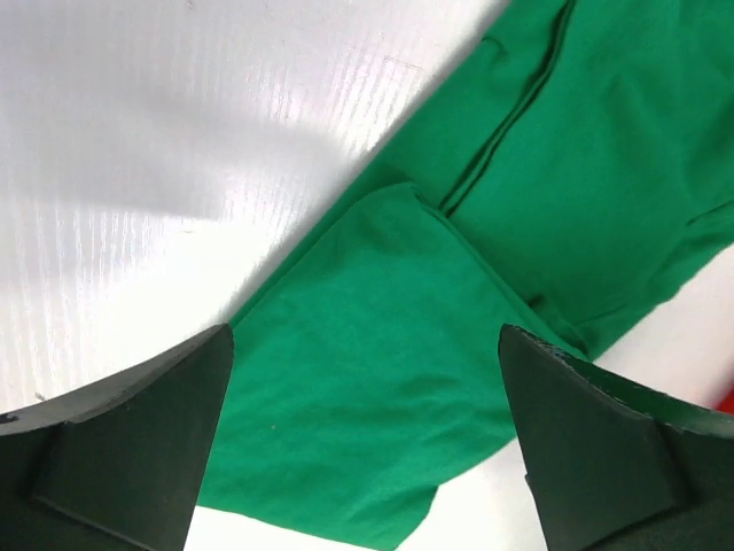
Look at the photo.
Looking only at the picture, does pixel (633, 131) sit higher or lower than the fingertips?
Higher.
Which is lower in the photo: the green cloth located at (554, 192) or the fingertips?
The fingertips.
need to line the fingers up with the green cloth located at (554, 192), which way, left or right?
Right.
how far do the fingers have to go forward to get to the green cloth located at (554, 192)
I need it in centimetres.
8.7 cm.
